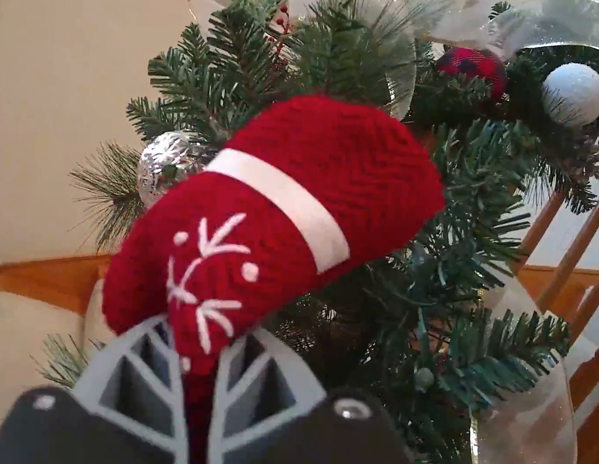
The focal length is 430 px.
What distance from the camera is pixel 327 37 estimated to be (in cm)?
21.8

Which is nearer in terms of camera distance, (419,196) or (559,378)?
(419,196)

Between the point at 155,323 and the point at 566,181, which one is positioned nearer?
the point at 155,323

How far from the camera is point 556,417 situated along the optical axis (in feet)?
0.764

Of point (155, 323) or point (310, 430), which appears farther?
point (155, 323)

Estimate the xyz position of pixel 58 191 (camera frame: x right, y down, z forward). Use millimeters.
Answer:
(-886, -145, 1455)

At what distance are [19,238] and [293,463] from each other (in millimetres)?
1756

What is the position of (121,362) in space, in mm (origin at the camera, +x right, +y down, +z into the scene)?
(-35, 27, 82)

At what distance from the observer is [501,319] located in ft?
0.760

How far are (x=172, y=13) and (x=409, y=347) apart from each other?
1488mm

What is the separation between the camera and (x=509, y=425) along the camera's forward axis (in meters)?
0.230

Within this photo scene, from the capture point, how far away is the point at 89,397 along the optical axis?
0.070m

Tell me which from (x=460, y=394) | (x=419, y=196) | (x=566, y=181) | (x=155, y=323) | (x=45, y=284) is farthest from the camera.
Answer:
(x=45, y=284)

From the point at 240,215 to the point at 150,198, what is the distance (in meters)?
0.244

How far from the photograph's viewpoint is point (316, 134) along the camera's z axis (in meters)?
0.113

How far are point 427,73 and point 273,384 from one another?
401mm

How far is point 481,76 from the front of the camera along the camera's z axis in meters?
0.461

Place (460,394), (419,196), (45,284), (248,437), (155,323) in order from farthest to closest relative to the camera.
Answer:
1. (45,284)
2. (460,394)
3. (419,196)
4. (155,323)
5. (248,437)

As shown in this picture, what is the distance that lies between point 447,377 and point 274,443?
187mm

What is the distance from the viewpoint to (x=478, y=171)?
20.5cm

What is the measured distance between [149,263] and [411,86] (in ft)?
1.066

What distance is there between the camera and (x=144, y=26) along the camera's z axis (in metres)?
1.353

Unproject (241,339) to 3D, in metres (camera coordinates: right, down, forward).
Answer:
(-0.012, 0.024, 0.097)
